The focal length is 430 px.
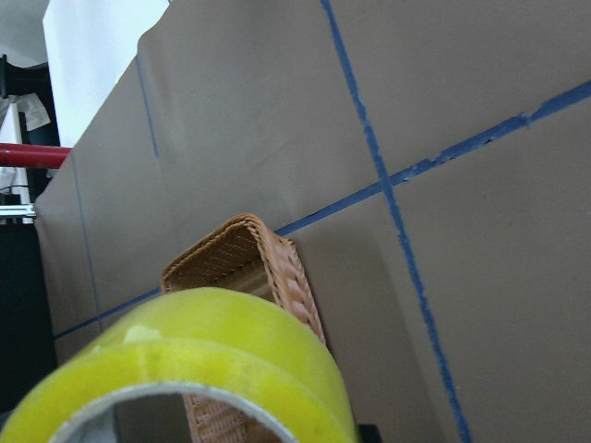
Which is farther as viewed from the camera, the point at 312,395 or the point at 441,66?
the point at 441,66

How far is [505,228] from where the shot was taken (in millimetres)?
319

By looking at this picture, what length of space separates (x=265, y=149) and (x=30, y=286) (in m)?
1.09

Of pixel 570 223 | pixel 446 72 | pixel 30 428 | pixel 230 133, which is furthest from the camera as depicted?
pixel 230 133

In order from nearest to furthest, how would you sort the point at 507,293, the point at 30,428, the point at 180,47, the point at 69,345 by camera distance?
the point at 30,428, the point at 507,293, the point at 180,47, the point at 69,345

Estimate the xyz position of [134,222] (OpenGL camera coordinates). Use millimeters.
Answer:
(-302, -5, -795)

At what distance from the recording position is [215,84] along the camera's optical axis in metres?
0.58

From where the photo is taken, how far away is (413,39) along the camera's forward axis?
1.203ft

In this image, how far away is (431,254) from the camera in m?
0.36

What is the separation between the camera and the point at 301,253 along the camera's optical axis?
477mm

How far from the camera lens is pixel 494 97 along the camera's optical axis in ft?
1.05

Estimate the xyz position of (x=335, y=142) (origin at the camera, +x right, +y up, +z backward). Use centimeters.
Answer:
(4.0, 7.9, -43.4)

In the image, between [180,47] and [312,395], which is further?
[180,47]

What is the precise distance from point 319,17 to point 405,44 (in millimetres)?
115

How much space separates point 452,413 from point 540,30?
0.30 m

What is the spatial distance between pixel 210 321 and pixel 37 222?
1427mm

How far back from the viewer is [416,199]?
37.1 centimetres

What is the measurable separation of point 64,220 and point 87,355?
3.805 ft

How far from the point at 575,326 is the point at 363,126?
23.7 cm

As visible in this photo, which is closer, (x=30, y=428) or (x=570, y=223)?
(x=30, y=428)

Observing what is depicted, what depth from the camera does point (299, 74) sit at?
467mm

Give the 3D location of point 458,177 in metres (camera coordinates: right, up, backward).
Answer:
(0.130, 0.034, -0.343)

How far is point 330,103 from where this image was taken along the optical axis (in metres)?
0.44
